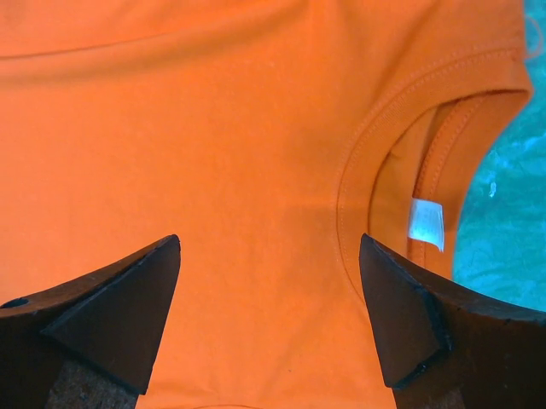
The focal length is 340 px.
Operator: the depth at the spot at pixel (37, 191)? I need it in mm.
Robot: 289mm
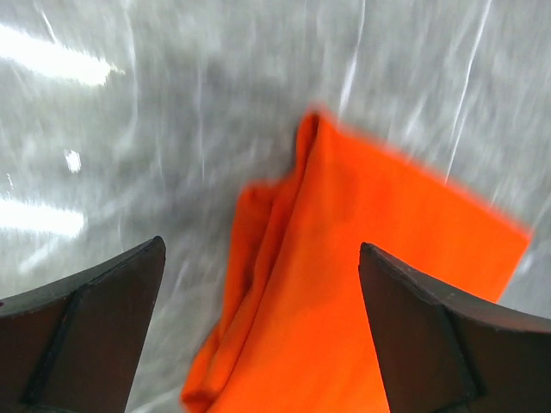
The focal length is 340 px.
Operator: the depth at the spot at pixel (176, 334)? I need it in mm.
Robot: 223mm
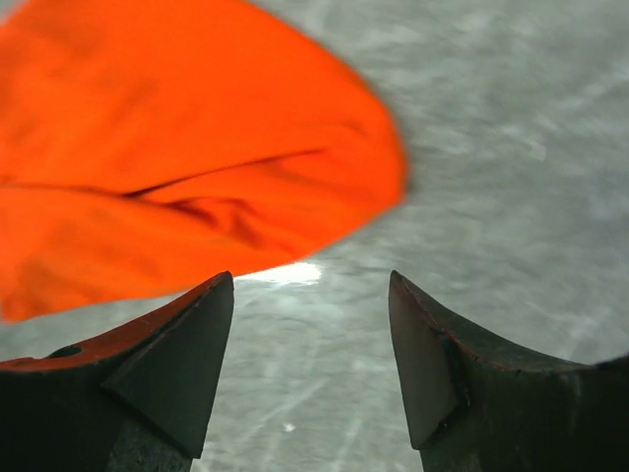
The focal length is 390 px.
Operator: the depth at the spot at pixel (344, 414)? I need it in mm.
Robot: 291mm
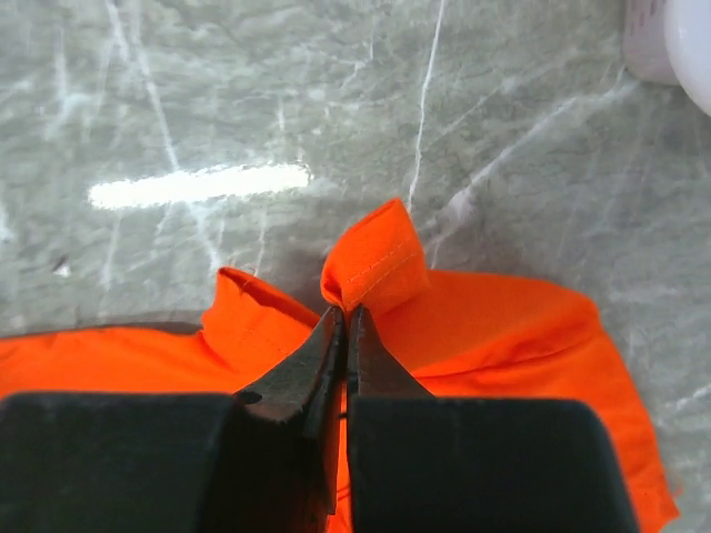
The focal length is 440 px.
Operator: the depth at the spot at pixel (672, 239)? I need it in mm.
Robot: 237mm
